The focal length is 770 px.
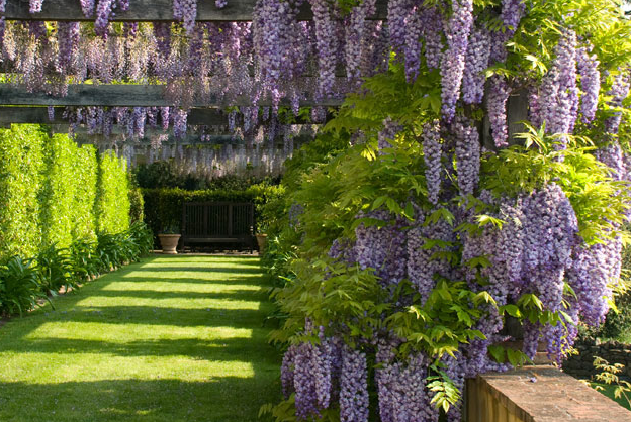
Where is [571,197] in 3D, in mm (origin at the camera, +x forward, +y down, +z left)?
(3550, -62, -1146)

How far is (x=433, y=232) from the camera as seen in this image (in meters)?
3.59

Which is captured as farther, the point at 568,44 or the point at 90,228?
the point at 90,228

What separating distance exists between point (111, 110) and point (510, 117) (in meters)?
7.87

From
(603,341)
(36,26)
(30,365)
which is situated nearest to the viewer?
(36,26)

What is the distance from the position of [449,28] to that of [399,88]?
1.47 feet

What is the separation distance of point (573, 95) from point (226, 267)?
14.2 m

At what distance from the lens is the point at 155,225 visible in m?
22.6

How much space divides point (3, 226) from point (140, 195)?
12.0 meters

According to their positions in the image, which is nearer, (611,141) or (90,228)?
(611,141)

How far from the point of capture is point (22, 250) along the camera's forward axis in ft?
32.8

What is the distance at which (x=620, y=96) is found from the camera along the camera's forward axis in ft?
12.6

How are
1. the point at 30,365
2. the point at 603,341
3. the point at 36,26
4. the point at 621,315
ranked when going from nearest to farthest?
1. the point at 36,26
2. the point at 30,365
3. the point at 603,341
4. the point at 621,315

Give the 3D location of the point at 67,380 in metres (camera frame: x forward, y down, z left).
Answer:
(6.34, 1.40, 2.06)

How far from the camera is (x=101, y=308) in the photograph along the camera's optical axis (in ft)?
34.0

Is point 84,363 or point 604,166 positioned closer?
point 604,166

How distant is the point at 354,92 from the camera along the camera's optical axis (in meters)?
4.12

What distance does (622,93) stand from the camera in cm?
383

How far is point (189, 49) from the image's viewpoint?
4.90m

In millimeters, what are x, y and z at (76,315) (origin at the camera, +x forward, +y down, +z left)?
(9710, 1331, 3037)

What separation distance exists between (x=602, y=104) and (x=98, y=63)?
4278mm

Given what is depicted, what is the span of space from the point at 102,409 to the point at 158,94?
4192mm

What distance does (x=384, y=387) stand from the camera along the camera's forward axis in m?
3.42
